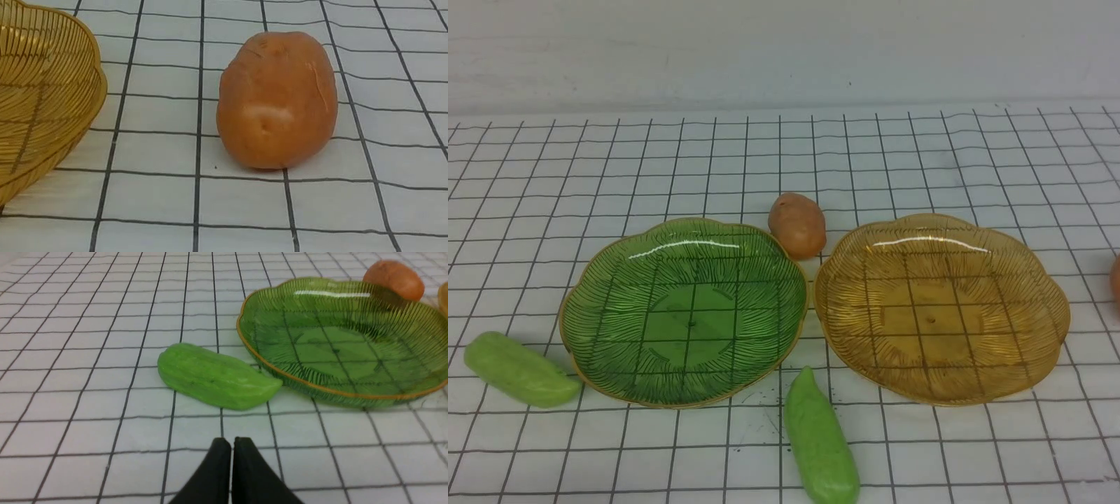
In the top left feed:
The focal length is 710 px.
<question>I want to know how far the orange-brown oval toy potato at column 276, row 99 is from the camera. Measure in cm. Leave out the unit.</question>
<answer>35.2</answer>
<question>Does the orange-brown oval toy potato at column 276, row 99 fit in 12 centimeters of space side to side?</question>
<answer>Yes.</answer>
